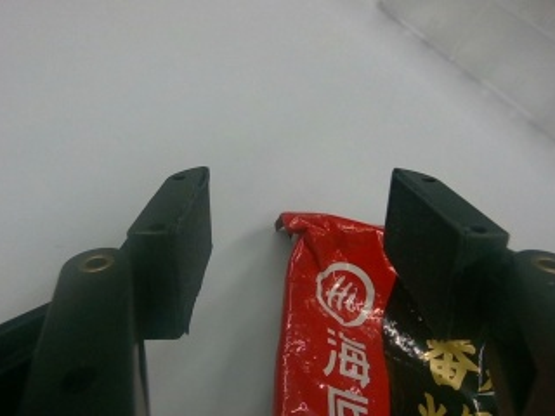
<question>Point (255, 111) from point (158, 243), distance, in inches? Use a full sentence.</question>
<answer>Point (158, 243) lies at a distance from point (255, 111) of about 6.4 inches.</answer>
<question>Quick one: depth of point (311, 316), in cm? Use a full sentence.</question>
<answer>Relative to the camera, point (311, 316) sits at a depth of 13.9 centimetres.</answer>
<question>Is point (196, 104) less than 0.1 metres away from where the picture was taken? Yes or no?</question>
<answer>no</answer>
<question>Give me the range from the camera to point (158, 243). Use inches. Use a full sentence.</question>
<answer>The camera is separated from point (158, 243) by 3.0 inches.</answer>
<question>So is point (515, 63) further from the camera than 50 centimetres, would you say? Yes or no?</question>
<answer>no</answer>
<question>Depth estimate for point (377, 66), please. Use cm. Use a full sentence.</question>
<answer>From the viewpoint of this photo, point (377, 66) is 27.3 centimetres away.</answer>
